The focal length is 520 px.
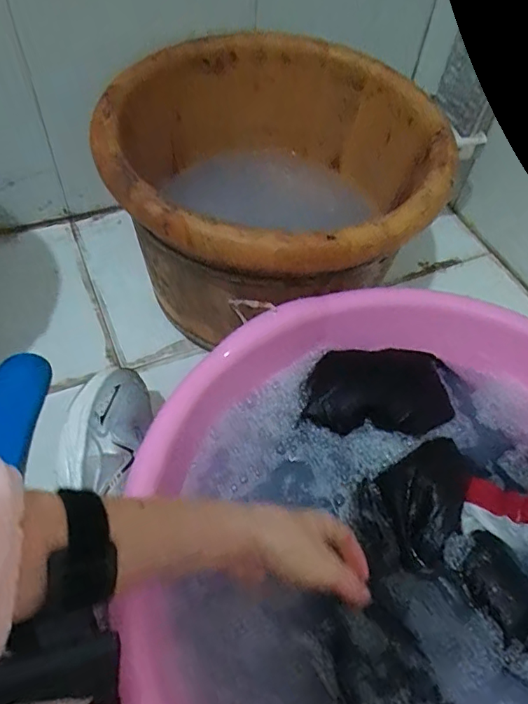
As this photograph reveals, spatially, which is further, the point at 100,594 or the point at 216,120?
the point at 216,120

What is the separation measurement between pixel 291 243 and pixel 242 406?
156 millimetres

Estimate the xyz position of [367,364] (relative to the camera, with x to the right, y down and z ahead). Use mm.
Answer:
(99, 12, 496)

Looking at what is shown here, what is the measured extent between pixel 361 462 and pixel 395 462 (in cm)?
3.1

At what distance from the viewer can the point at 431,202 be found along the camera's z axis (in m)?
0.51

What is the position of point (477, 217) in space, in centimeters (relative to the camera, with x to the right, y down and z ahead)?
(33.8, -21.3, 82.5)

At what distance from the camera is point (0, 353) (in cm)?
72.9

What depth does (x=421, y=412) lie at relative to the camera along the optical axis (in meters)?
0.48

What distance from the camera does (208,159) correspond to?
0.81 metres

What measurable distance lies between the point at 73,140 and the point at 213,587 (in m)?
0.76

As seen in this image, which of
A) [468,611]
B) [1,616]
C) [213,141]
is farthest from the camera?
[213,141]

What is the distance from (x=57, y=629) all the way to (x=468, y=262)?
749 mm

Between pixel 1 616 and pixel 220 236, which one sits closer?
pixel 1 616

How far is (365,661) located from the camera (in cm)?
38.2

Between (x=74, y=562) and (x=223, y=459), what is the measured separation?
214 millimetres

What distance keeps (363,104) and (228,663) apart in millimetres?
645

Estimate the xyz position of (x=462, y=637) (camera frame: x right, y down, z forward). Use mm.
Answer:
(152, 219, 400)

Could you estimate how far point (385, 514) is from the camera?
444mm

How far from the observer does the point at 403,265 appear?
31.63 inches

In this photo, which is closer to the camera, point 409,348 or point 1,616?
point 1,616

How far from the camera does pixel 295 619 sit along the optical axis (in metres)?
0.39

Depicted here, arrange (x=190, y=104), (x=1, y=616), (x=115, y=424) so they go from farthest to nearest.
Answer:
(x=190, y=104)
(x=115, y=424)
(x=1, y=616)

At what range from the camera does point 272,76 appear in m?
0.76
